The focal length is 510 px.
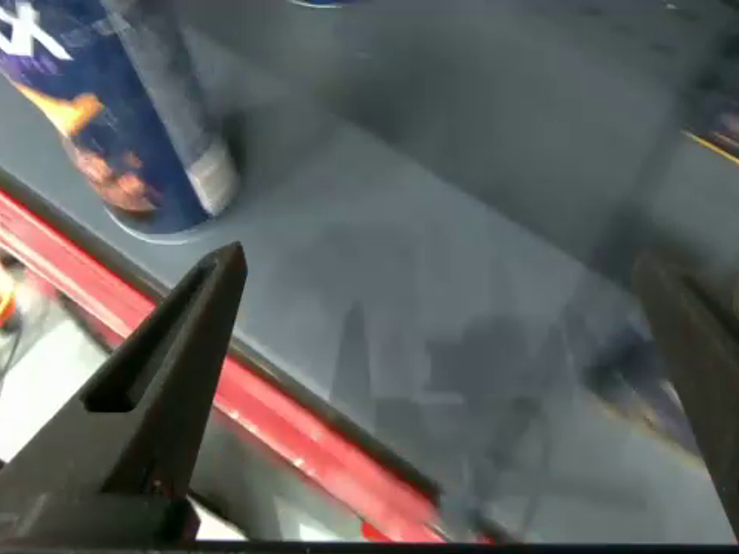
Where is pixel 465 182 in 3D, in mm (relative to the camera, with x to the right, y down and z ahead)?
(58, -57, 298)

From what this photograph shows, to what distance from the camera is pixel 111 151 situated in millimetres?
203

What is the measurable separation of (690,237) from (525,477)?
0.586ft

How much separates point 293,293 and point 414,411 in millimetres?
85

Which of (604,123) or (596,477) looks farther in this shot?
(604,123)

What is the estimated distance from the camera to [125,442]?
72 mm

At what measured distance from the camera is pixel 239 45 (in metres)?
0.328

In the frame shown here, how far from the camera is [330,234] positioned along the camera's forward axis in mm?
277

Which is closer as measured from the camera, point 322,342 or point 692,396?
point 692,396

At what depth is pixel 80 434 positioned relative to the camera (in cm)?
7.3

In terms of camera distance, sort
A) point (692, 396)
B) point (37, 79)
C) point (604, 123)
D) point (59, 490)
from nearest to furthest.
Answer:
point (59, 490)
point (692, 396)
point (37, 79)
point (604, 123)

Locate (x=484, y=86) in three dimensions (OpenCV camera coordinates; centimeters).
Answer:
(7.7, -12.7, 33.1)

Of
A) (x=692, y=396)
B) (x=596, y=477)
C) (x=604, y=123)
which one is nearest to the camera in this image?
(x=692, y=396)

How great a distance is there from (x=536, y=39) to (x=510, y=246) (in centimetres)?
17.4

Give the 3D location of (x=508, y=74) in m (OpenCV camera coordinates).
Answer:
(0.096, -0.139, 0.337)

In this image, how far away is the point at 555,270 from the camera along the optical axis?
10.93 inches

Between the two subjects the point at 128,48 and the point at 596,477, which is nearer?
the point at 128,48

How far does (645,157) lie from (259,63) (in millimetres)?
255

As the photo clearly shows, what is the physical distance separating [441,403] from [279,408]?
0.077m

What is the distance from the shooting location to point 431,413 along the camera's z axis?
0.790ft

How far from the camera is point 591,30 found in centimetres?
34.5

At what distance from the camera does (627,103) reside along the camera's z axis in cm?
33.0

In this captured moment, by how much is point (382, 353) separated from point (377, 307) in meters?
0.025
